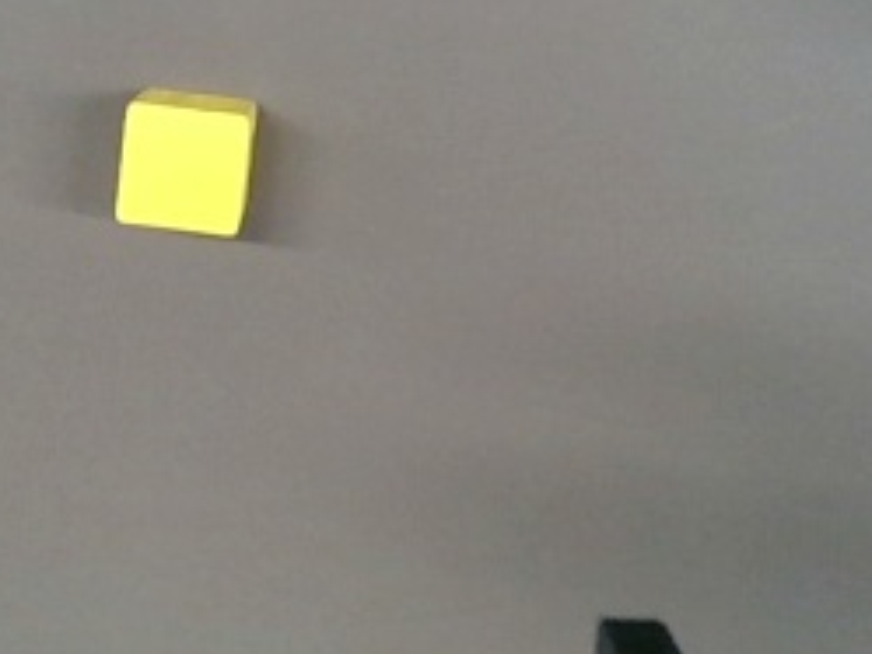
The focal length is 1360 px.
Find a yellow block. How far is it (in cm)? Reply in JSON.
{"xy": [187, 152], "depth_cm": 53.7}
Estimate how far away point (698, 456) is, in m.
0.603
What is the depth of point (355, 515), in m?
0.611
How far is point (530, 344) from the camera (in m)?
0.596
